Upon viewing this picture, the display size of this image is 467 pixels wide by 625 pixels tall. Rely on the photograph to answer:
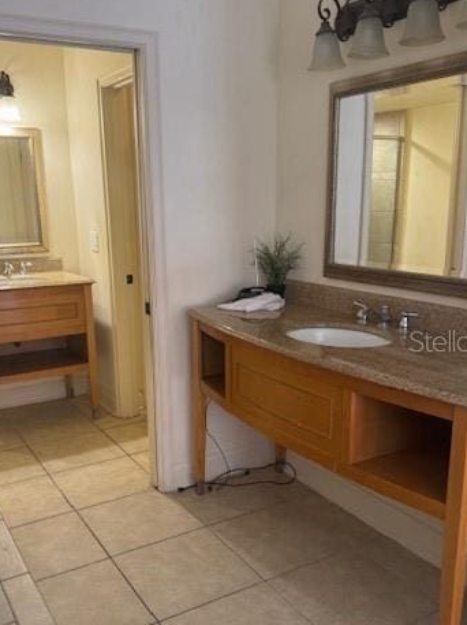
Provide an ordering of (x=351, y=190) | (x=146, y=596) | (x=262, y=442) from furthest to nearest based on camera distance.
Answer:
(x=262, y=442) → (x=351, y=190) → (x=146, y=596)

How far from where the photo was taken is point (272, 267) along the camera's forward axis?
2.73 metres

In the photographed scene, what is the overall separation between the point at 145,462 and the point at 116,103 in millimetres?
2037

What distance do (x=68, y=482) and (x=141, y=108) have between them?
1.78 meters

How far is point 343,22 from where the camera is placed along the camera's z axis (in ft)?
7.49

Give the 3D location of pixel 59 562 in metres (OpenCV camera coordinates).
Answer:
(-0.67, 0.96, 2.20)

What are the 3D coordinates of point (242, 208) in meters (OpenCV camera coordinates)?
(0.04, -0.48, 2.74)

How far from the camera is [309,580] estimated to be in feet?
6.91

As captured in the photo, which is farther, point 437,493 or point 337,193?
point 337,193

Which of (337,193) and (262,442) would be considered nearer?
(337,193)

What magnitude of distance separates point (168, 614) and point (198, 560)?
32cm

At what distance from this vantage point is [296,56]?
2618 millimetres

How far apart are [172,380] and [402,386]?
4.49 ft

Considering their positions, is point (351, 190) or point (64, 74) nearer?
point (351, 190)

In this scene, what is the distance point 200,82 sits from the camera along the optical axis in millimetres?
2542

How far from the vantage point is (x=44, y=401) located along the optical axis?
13.2 ft

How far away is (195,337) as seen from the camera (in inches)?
102

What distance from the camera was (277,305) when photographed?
2543 millimetres

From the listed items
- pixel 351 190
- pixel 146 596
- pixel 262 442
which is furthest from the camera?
pixel 262 442

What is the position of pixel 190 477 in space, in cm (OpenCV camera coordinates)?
(-21, 80, 280)

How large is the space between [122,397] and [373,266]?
6.56 ft

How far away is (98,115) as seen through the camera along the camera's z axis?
11.2 feet

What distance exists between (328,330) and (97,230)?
1.92 meters
